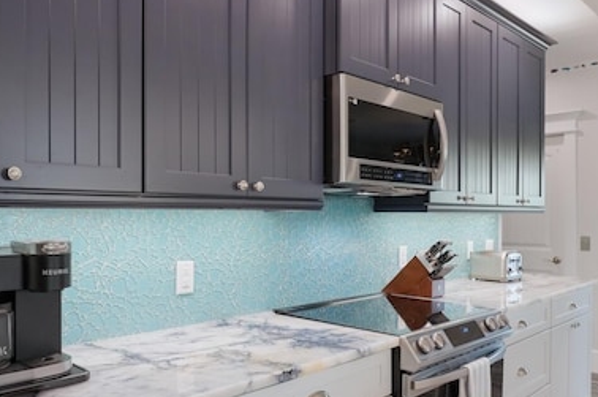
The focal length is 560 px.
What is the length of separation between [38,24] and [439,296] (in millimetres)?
2099

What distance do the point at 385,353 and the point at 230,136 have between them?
2.93 ft

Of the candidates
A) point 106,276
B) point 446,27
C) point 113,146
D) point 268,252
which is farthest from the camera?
point 446,27

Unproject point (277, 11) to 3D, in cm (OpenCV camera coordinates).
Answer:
(-8, -67, 201)

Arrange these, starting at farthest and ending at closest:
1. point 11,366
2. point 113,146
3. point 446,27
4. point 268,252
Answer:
1. point 446,27
2. point 268,252
3. point 113,146
4. point 11,366

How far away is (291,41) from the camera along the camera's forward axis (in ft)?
6.78

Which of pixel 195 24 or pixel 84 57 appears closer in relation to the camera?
pixel 84 57

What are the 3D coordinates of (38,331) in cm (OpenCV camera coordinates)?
(-64, 33, 135)

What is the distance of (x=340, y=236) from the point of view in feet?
9.00

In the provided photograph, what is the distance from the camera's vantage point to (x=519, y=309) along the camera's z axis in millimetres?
2735

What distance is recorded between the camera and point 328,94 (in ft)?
7.22

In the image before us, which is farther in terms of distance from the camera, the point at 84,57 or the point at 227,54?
the point at 227,54

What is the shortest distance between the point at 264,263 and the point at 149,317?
581 millimetres

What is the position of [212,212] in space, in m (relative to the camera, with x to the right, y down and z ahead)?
(-0.33, 0.06, 2.14)

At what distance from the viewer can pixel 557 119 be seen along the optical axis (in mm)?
5183

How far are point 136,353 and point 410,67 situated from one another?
174cm

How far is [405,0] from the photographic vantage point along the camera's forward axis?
8.38 feet

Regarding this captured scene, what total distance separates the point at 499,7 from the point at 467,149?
3.02ft

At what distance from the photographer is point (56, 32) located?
141 cm

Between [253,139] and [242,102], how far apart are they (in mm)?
133

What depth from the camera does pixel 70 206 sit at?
145 cm

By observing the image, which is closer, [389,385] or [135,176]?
[135,176]

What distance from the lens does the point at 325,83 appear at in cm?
220
